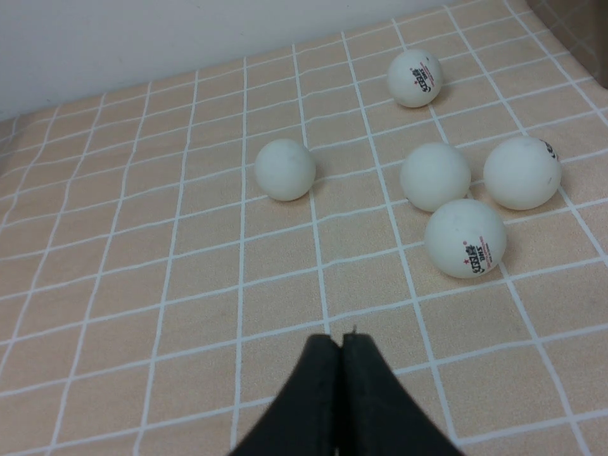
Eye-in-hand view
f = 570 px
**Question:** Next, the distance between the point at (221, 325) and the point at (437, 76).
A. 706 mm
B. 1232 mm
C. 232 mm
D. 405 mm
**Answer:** C

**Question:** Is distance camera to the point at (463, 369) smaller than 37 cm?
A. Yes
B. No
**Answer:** A

